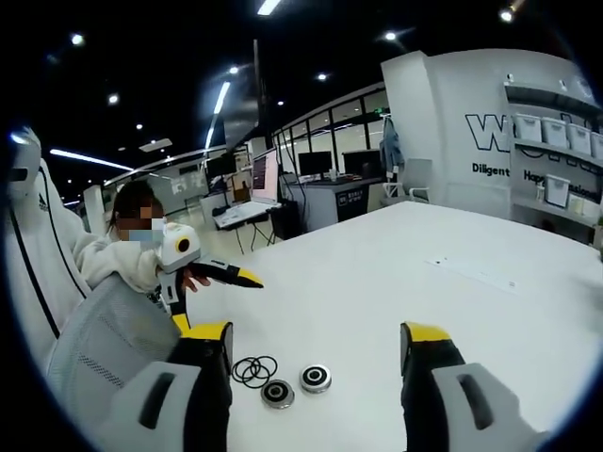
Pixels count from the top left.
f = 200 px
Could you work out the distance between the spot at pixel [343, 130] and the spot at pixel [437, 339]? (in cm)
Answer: About 442.4 cm apart.
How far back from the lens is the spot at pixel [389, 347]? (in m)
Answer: Looks like 0.252 m.
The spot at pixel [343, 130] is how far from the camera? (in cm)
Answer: About 386.7 cm from the camera.
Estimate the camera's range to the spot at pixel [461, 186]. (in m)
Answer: Estimated at 0.861 m.
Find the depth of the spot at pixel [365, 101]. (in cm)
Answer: Roughly 308.2 cm.
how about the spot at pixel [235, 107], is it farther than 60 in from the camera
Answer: No.
